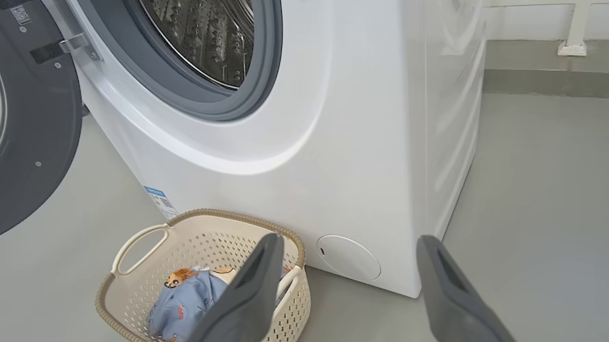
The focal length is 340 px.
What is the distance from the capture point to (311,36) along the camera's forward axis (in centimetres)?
32.9

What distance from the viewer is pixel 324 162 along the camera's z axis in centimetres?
40.3

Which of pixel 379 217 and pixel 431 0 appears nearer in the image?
pixel 431 0

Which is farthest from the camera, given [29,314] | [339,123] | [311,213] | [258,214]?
[29,314]

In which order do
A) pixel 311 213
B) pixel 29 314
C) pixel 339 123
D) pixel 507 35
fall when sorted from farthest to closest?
pixel 507 35 → pixel 29 314 → pixel 311 213 → pixel 339 123

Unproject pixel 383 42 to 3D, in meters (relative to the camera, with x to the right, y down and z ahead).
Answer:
(0.065, -0.105, 0.278)

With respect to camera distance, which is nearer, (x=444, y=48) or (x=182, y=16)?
(x=444, y=48)

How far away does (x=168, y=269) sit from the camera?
0.59 meters

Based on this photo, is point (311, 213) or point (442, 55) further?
point (311, 213)

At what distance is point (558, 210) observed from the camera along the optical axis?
566mm

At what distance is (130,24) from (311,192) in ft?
1.17

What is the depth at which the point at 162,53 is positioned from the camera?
55.1cm

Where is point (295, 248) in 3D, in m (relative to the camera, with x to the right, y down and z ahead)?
(-0.012, 0.113, 0.501)

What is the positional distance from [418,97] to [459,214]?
0.38 m

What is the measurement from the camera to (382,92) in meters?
0.30

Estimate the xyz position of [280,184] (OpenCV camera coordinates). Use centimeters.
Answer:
(-3.2, 1.9, 47.7)

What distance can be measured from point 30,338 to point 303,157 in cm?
62.4

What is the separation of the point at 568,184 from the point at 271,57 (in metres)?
0.61

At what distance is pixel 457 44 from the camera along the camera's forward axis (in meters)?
0.41

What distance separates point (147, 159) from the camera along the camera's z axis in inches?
25.15

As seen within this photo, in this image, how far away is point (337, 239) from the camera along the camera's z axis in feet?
1.59

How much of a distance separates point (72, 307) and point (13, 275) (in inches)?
9.81

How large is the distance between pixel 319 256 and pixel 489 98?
0.73 metres
